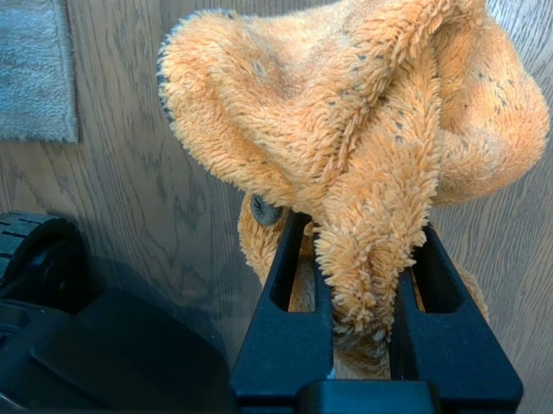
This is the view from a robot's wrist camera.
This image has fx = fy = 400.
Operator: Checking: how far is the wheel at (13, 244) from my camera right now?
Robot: 418 mm
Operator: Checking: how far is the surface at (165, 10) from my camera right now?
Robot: 383 mm
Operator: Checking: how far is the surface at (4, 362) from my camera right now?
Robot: 306 mm
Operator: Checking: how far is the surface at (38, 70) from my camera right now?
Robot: 419 mm
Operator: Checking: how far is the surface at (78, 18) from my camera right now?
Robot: 402 mm
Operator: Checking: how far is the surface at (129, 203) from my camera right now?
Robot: 486 mm
